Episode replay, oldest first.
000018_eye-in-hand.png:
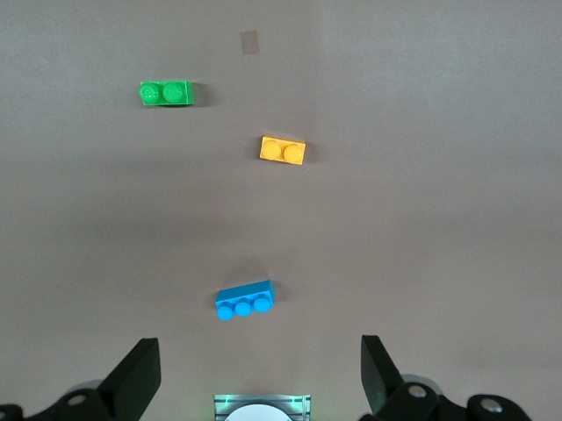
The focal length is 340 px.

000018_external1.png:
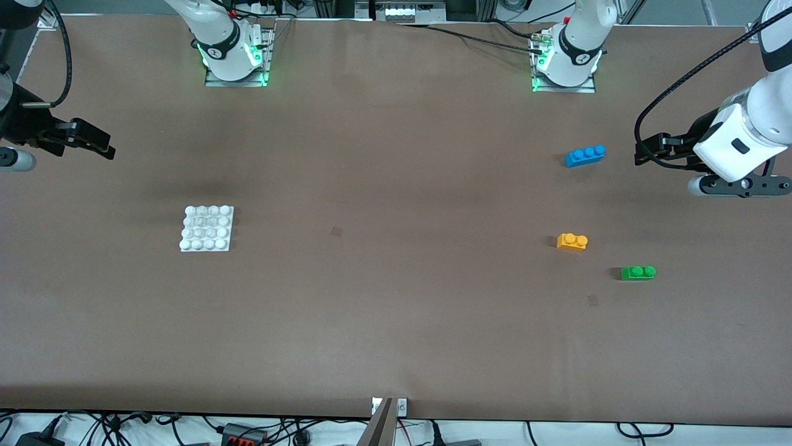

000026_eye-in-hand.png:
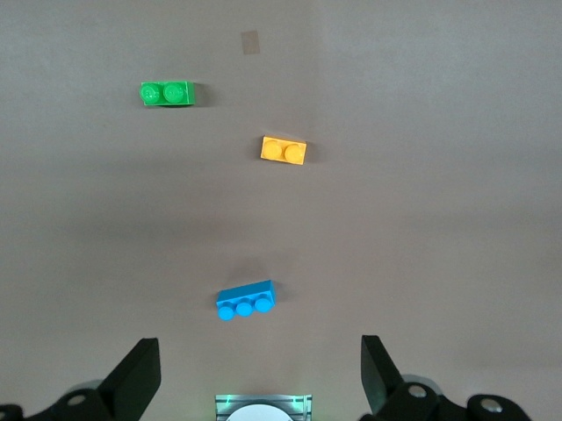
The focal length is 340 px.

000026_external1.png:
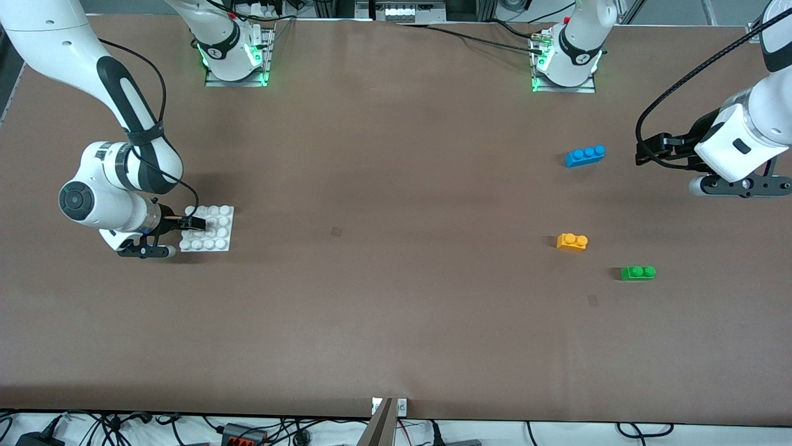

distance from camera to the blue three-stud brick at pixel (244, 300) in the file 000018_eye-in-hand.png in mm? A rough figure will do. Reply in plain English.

Estimated at 570 millimetres.

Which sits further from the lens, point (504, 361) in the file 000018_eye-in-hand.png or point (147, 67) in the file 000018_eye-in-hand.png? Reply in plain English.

Point (504, 361) in the file 000018_eye-in-hand.png.

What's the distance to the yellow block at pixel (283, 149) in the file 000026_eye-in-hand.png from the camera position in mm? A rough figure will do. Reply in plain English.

Close to 492 millimetres.

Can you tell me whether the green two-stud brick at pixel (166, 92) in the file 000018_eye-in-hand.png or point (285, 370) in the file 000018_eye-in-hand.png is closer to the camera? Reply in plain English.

Should be the green two-stud brick at pixel (166, 92) in the file 000018_eye-in-hand.png.

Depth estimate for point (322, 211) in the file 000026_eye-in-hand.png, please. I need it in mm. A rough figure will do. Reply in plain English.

Estimated at 561 millimetres.

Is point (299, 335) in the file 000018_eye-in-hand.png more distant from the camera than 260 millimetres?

yes

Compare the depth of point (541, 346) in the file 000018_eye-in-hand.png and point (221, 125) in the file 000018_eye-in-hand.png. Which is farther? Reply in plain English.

My answer is point (541, 346) in the file 000018_eye-in-hand.png.

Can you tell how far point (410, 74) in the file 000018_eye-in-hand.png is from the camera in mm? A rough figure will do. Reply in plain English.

It's about 495 millimetres away.

